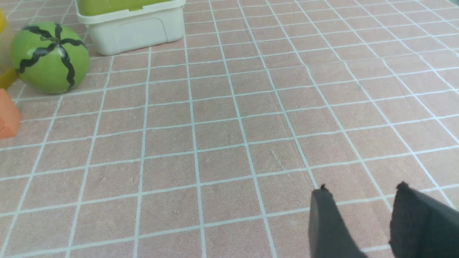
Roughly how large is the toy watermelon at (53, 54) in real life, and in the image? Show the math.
Real size ~ 7.4 cm
Opposite edges: (17, 74), (81, 39)
Size in pixels = sqrt((81 - 17)**2 + (74 - 39)**2) = 73 px
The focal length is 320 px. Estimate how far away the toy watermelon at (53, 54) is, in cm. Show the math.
Distance from the camera = focal length * real size / size in pixels = 320 * 7.4 / 73 = 32.4 cm
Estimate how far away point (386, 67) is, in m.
0.387
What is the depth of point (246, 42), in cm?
45.8
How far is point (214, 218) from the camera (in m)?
0.252
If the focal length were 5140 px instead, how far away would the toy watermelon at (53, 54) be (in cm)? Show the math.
Distance from the camera = focal length * real size / size in pixels = 5140 * 7.4 / 73 = 521.0 cm
